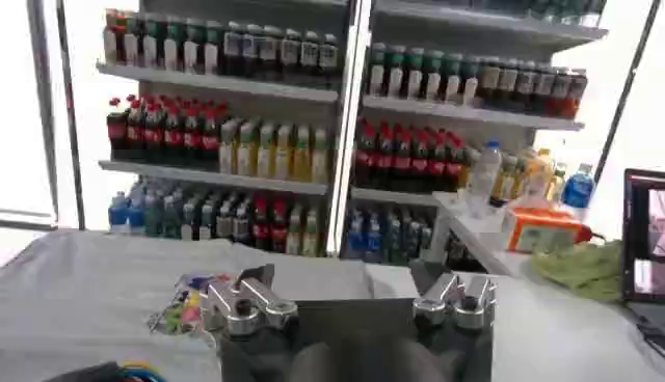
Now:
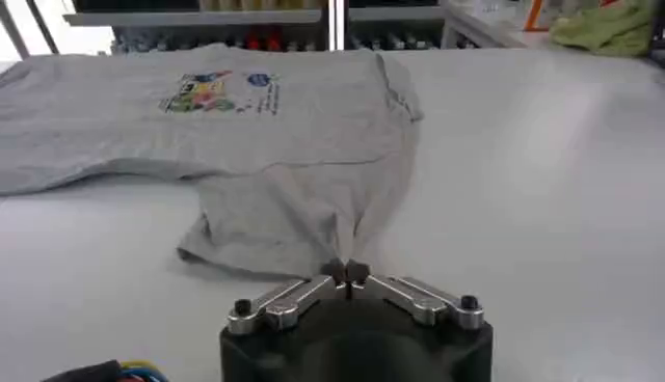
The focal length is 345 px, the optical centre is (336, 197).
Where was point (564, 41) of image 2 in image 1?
[544, 273]
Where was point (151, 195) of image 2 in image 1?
out of view
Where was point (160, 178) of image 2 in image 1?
out of view
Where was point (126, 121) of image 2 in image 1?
[109, 342]
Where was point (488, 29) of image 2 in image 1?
[475, 241]
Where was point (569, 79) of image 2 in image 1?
[552, 328]
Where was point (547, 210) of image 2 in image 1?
out of view
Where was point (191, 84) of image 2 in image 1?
[186, 292]
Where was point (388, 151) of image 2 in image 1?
out of view
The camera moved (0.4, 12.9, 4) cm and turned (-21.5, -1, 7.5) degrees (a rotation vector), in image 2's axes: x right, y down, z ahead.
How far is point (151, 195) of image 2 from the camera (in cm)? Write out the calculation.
Match in image 1: out of view, so can't triangulate
Estimated depth ≈ 29.0 cm
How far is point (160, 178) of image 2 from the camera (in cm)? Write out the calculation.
Match in image 1: out of view, so can't triangulate
Estimated depth ≈ 30.9 cm
